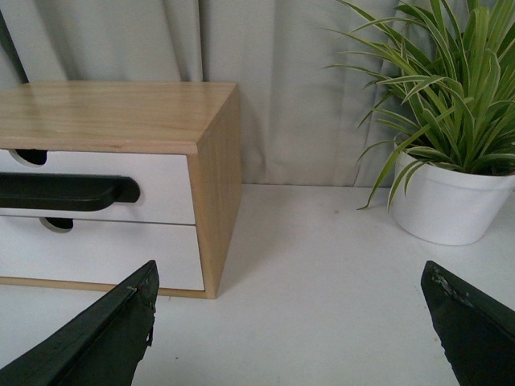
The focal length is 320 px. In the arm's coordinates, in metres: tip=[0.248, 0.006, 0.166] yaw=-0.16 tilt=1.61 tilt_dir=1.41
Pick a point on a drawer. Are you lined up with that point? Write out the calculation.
Drawer: at (162, 172)
Going straight down, the gripper lands: below the image
Offset right in the image ~ -0.099 m
Offset up in the image ~ 0.200 m
Image right, in the arm's axes = (cos(yaw), sin(yaw)) = (cos(-0.16), sin(-0.16)) = (0.987, -0.159)
Image up, in the arm's axes = (-sin(yaw), cos(yaw)) = (0.159, 0.987)
Move = offset right * image right + offset up * image up = -0.099 * (0.987, -0.159) + 0.200 * (0.159, 0.987) = (-0.066, 0.213) m
Goal = tip + move = (0.248, 0.006) + (-0.066, 0.213) = (0.182, 0.219) m
Length of the move = sqrt((-0.066)**2 + 0.213**2) = 0.223 m
Lined up (within 0.02 m)? 0.223 >= 0.02, so no
